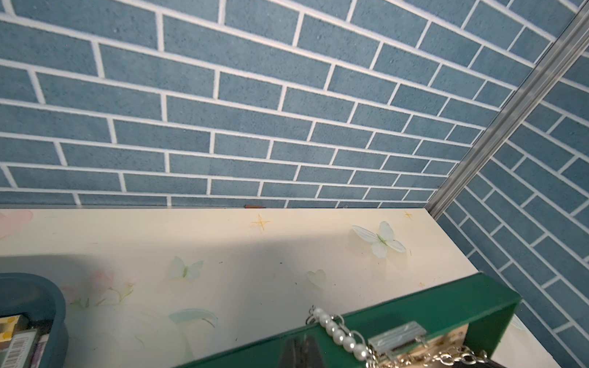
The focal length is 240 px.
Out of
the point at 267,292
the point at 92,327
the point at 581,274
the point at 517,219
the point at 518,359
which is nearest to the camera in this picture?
the point at 92,327

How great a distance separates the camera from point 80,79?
27.8 centimetres

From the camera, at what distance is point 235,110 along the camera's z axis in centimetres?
35.3

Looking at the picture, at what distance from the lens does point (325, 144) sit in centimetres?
43.5

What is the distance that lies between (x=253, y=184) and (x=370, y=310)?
1.118 ft

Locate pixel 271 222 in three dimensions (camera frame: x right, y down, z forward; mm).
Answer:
(-42, 67, 443)

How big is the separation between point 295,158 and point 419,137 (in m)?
0.258

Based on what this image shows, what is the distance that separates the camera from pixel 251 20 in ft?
0.963

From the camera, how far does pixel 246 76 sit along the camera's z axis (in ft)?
1.082

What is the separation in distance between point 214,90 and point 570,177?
0.607 meters

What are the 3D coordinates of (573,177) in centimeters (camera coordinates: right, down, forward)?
(49.0, -1.1, 41.8)

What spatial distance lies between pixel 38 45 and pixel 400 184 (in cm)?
60.4

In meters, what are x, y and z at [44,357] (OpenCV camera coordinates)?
(-0.197, 0.128, 0.188)

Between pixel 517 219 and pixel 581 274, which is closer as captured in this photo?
pixel 581 274

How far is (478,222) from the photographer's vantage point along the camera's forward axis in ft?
1.810

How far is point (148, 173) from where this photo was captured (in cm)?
37.0

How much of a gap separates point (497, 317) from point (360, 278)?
25.7 cm

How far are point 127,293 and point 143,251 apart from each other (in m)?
0.060

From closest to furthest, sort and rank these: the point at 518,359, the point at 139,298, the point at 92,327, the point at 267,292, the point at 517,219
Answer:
1. the point at 92,327
2. the point at 139,298
3. the point at 267,292
4. the point at 518,359
5. the point at 517,219

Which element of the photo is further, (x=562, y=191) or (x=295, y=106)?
(x=562, y=191)

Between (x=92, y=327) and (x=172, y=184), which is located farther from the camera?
(x=172, y=184)

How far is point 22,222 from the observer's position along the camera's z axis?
32.8 cm

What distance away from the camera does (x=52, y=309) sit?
9.14 inches
